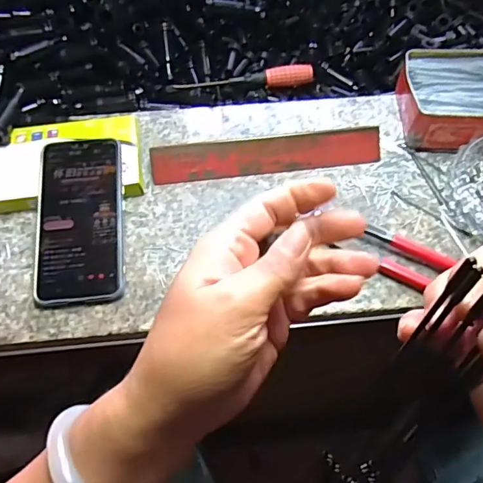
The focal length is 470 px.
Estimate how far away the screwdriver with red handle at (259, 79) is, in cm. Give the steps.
Edges: (167, 91), (313, 69)
Actual size parallel to the image plane ≈ 16.9 cm
Size in pixels = √((313 − 167)² + (91 − 69)²) = 148 px
Depth = focal length × actual size / size in pixels = 470 × 16.9 / 148 = 53.7 cm
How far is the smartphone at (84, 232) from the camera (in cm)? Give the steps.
Edges: (80, 139), (80, 303)
Actual size parallel to the image plane ≈ 14.7 cm
Size in pixels = 303 − 139 = 164 px
Depth = focal length × actual size / size in pixels = 470 × 14.7 / 164 = 42.1 cm
